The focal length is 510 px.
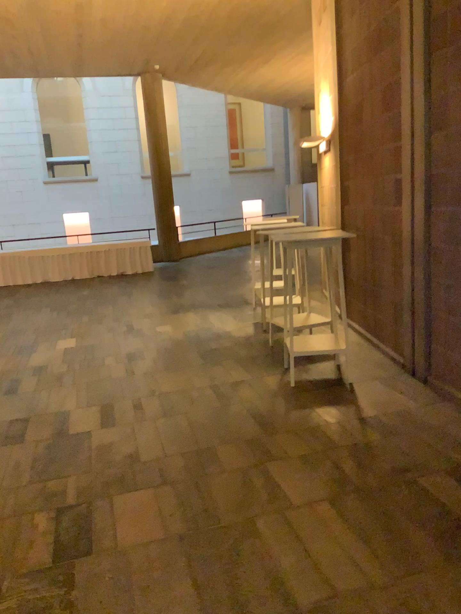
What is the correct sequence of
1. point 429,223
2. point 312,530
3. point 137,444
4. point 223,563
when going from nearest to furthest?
point 223,563 < point 312,530 < point 137,444 < point 429,223

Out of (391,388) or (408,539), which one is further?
(391,388)

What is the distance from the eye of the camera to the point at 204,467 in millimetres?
2908

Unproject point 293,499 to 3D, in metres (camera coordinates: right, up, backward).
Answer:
(0.32, -0.99, -2.55)

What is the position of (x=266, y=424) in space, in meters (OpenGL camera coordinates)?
(0.25, -0.83, -3.40)

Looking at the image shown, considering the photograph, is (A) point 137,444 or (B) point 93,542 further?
(A) point 137,444

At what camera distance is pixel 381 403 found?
3.59m

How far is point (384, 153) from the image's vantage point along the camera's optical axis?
431 centimetres

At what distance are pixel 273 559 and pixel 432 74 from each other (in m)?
3.12

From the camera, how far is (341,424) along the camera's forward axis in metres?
3.31

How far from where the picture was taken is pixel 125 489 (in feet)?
8.98

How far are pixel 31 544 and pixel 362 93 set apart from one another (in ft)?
14.5

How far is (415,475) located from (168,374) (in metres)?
2.45

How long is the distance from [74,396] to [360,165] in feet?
11.0

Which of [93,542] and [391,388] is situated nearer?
[93,542]

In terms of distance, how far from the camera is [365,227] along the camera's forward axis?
486 centimetres

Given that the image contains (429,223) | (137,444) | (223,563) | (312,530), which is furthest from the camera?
(429,223)

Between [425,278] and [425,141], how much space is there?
98 cm

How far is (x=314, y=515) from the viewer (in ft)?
7.86

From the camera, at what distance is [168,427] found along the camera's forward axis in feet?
11.4

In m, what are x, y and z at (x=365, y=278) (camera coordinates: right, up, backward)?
(1.32, 0.22, -4.98)

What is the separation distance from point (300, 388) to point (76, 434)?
66.4 inches

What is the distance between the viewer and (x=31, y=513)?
2.58 meters
